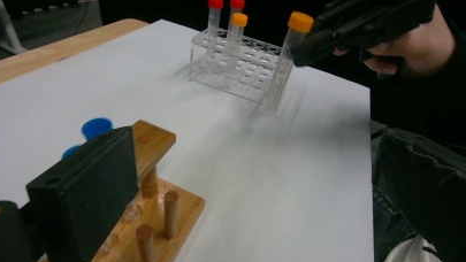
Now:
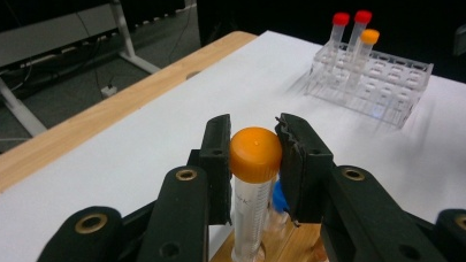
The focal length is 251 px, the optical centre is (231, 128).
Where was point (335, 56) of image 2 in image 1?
[214, 41]
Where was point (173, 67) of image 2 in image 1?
[41, 50]
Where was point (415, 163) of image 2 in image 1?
[284, 141]
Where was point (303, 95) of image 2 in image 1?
[187, 81]
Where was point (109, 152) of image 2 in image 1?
out of view
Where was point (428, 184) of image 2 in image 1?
[292, 158]
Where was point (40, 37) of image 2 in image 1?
out of view
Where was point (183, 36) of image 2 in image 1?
[87, 29]
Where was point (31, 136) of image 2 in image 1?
out of view
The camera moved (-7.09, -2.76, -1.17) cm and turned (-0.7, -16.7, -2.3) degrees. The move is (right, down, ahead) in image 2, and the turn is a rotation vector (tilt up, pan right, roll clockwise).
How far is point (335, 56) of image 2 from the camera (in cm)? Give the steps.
In image 1: (214, 41)
Lens distortion: small
With the camera's turn undone = (214, 41) rotated by (0.7, 16.7, 2.3) degrees = (292, 36)
Shift in x = 292 - 335 = -43 px
Pixels from centre = 292 - 231 = 61 px
Depth = (focal length · move right - pixels from centre · move ahead) / shift = (251 · (-7.09) - 61 · (-1.17)) / (-43) = (-1779.59 - (-71.37)) / (-43) = -1708.22 / (-43) = 39.7 cm
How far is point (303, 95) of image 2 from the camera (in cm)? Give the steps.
In image 1: (187, 81)
Lens distortion: small
With the camera's turn undone = (187, 81) rotated by (0.7, 16.7, 2.3) degrees = (263, 78)
Shift in x = 263 - 303 = -40 px
Pixels from centre = 263 - 231 = 32 px
Depth = (focal length · move right - pixels from centre · move ahead) / shift = (251 · (-7.09) - 32 · (-1.17)) / (-40) = (-1779.59 - (-37.44)) / (-40) = -1742.15 / (-40) = 43.6 cm
